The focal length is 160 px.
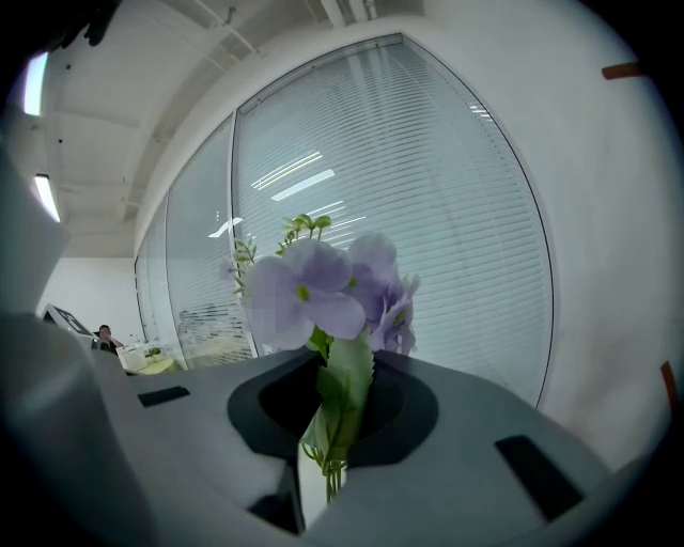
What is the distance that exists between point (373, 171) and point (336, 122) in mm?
283

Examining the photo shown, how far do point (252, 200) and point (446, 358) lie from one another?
91.2 centimetres

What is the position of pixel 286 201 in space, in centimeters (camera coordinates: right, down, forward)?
(-19.5, -24.9, 55.8)

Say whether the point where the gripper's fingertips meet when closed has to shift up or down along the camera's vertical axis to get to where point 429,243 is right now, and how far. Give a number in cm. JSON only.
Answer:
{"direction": "up", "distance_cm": 12.2}

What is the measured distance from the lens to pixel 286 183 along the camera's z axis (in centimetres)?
55.7

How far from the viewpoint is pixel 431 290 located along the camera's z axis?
40.3 centimetres

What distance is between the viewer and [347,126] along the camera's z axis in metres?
0.473

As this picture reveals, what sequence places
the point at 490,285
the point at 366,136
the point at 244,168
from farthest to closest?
the point at 244,168
the point at 366,136
the point at 490,285

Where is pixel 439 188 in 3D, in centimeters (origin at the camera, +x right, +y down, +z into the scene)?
(28.2, -22.6, 38.6)

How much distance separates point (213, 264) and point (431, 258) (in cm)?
95.9

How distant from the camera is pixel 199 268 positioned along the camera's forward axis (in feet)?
2.539

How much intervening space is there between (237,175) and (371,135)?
64.5cm

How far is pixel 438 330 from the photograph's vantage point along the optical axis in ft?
1.297

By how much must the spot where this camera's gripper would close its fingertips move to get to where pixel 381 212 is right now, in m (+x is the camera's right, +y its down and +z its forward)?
(0.126, -0.217, 0.339)

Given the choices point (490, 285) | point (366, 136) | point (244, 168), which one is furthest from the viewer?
point (244, 168)

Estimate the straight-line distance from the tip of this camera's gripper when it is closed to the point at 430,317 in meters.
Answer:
0.402

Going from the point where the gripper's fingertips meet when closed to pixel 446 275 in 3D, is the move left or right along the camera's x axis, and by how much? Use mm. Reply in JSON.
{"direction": "right", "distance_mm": 293}

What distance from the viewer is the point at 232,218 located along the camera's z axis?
0.646 metres

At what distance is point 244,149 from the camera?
65.1 cm

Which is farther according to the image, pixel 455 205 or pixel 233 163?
pixel 233 163

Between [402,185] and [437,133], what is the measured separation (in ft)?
0.753

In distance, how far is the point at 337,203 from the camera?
1.611ft

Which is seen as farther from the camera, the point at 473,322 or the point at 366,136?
the point at 366,136

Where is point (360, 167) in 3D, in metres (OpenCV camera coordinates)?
(0.067, -0.322, 0.461)

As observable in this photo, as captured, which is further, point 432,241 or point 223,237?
point 223,237

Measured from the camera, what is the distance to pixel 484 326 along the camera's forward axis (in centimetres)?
34.9

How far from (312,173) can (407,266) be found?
44.6 cm
